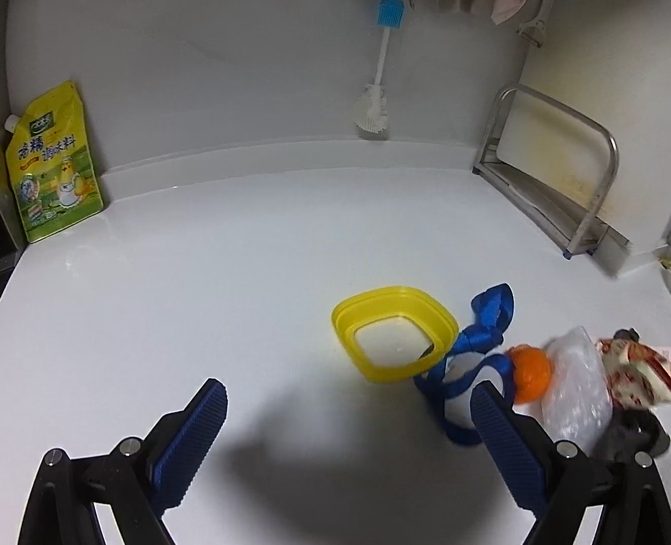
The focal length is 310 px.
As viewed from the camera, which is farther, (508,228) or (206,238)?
(508,228)

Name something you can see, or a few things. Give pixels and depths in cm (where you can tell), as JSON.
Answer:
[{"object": "cutting board", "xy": [553, 159], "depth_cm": 31.3}, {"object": "blue strap", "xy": [482, 347], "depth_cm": 18.7}, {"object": "yellow seasoning pouch", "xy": [54, 164]}, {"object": "counter", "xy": [171, 286], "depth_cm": 22.8}, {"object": "bottle brush", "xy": [375, 87], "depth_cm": 33.3}, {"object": "yellow lid ring", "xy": [393, 332]}]

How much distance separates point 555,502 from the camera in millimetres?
41

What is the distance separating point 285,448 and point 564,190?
40.4 centimetres

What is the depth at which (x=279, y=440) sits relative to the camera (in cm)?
15.2

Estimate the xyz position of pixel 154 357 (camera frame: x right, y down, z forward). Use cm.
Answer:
(-12.3, 5.5, 18.0)

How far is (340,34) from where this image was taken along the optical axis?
0.282 meters

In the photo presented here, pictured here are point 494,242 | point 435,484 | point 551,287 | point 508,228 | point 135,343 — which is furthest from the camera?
point 508,228

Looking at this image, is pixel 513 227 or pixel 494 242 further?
pixel 513 227

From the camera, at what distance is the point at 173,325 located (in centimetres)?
20.1

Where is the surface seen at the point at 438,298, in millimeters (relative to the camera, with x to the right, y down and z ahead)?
(82, 21, 241)

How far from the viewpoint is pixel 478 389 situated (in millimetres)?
100

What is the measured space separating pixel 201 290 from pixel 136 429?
0.383 ft

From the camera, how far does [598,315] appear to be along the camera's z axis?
0.245 metres

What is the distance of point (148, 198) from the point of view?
0.326 metres

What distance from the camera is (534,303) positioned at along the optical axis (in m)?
0.248

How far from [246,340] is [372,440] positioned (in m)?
0.103

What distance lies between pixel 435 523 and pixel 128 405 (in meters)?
0.194
